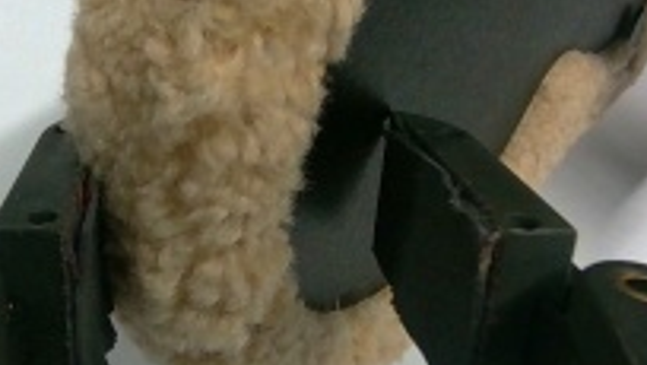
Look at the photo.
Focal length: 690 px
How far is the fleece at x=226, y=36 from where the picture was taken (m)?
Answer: 0.076 m
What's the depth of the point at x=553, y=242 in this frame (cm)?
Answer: 7.8 cm
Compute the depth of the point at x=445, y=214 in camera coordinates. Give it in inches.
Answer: 3.4 in
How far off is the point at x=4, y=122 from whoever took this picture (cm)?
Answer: 17.3 cm
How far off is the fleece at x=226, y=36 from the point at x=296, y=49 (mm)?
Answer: 8 mm
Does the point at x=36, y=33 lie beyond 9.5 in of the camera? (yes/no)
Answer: no
